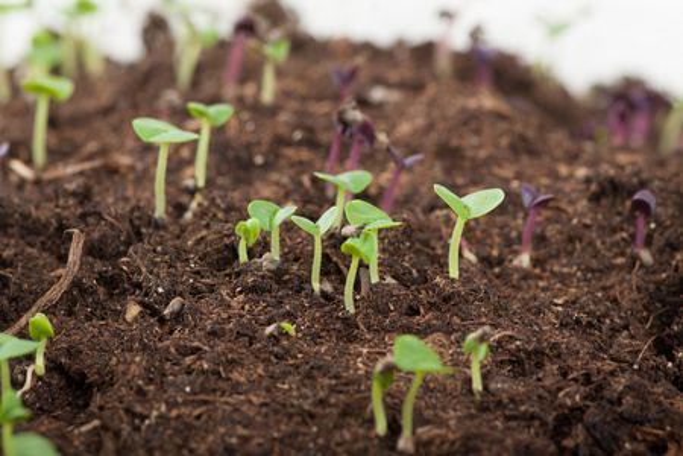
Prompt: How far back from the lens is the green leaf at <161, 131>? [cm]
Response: That's 23.7 cm.

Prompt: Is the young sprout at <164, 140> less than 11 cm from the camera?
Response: No.

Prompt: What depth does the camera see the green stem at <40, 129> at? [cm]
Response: Estimated at 28.2 cm.

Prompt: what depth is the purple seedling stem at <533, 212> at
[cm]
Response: I'd estimate 24.4 cm.

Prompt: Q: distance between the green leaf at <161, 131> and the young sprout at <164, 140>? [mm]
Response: Around 11 mm.

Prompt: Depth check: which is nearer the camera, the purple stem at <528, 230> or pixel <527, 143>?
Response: The purple stem at <528, 230>.

